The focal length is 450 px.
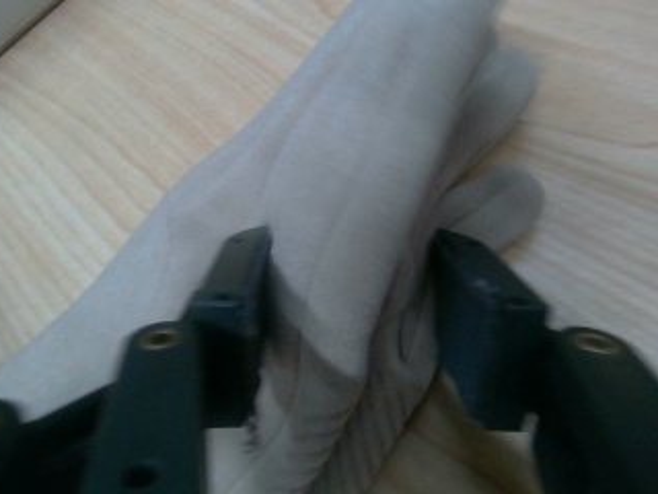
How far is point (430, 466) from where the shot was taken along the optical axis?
0.098 m

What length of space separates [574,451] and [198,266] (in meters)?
0.087

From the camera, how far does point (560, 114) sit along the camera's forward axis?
0.128 meters

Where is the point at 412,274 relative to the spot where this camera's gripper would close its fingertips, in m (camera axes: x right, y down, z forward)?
(0.014, -0.001, -0.020)

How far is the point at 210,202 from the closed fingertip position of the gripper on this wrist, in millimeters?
40

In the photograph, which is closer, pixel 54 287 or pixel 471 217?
pixel 471 217

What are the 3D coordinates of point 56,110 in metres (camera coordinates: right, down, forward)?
(-0.120, -0.060, 0.189)

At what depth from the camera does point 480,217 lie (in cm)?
10.0

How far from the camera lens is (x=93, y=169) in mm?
167

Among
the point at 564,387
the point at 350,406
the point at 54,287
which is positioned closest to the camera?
the point at 564,387

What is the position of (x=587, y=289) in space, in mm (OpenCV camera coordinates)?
(59, 10, 106)

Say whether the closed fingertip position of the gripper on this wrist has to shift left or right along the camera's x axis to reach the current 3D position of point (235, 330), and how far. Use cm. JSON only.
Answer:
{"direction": "left", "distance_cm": 1.8}

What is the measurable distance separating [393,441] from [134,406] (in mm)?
53

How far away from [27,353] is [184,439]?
0.311 ft

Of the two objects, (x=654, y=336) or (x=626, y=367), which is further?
(x=654, y=336)

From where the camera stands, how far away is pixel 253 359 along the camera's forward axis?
7.4 cm

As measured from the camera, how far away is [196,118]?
16.4cm

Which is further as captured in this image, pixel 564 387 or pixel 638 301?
pixel 638 301

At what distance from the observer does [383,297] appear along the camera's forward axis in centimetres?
8.7

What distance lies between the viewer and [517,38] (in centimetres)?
14.3

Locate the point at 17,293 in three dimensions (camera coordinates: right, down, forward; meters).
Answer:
(-0.109, 0.016, 0.149)

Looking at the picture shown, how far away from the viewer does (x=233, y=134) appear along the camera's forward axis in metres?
0.156

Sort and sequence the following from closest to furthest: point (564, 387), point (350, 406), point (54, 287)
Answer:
point (564, 387) < point (350, 406) < point (54, 287)

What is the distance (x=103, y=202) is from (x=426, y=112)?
0.122 meters

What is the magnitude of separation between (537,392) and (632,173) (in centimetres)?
7.4

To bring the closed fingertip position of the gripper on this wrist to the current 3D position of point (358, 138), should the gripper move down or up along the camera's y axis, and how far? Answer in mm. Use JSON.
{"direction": "up", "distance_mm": 28}
